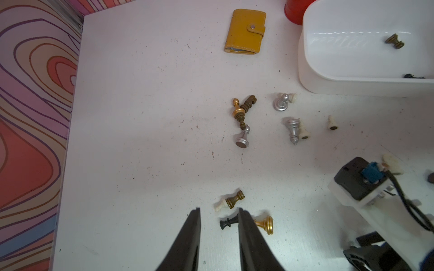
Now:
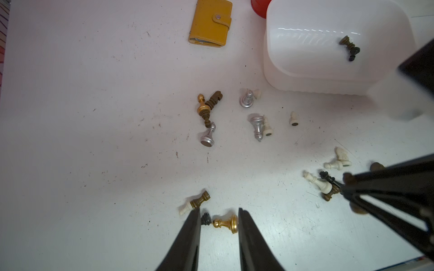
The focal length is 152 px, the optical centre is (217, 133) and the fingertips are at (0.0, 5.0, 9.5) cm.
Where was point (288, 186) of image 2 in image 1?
[326, 192]
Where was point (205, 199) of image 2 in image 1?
[240, 198]
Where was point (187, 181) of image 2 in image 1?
[222, 179]
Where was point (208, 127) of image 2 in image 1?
[243, 129]
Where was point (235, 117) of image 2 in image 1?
[269, 121]
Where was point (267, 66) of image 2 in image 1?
[302, 70]
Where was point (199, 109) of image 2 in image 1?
[234, 112]
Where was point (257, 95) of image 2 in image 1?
[292, 99]
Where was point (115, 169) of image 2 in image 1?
[158, 165]
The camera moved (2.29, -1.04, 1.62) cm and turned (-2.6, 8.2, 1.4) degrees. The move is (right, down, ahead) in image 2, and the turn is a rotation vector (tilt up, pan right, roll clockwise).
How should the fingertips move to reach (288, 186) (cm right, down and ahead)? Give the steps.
Match in image 1: (326, 192)
Lens distortion: small
With the camera's turn undone = (326, 192) rotated by (2.6, -8.2, -1.4) degrees = (296, 177)
Disparity in y = 177 - 186 = -9 px, too small to triangulate
Depth by eye ~ 26.0 cm
Right of the camera ~ 12.1 cm
Down from the camera ~ 8.6 cm
From the fingertips = (right, down, depth) - fingertips = (12.1, 8.6, 26.0) - (0.0, 5.0, 9.5) = (12.1, 3.6, 16.5) cm
Between the fingers? no
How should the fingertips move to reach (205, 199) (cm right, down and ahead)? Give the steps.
Match in image 1: (240, 198)
Lens distortion: small
With the camera's turn undone = (240, 198) rotated by (2.6, -8.2, -1.4) degrees = (219, 189)
Disparity in x = 219 - 205 = 14 px
Pixels from centre = 219 - 217 = 2 px
Depth = (focal length * move right - pixels from centre * move ahead) / disparity = (152 * 2.29 - 2 * 1.62) / 14 = (348.08 - 3.24) / 14 = 344.84 / 14 = 24.6 cm
Right of the camera ~ -1.9 cm
Down from the camera ~ 10.1 cm
From the fingertips = (right, down, depth) - fingertips = (-1.9, 10.1, 24.6) - (0.0, 5.0, 9.5) = (-1.9, 5.1, 15.1) cm
Between the fingers? no
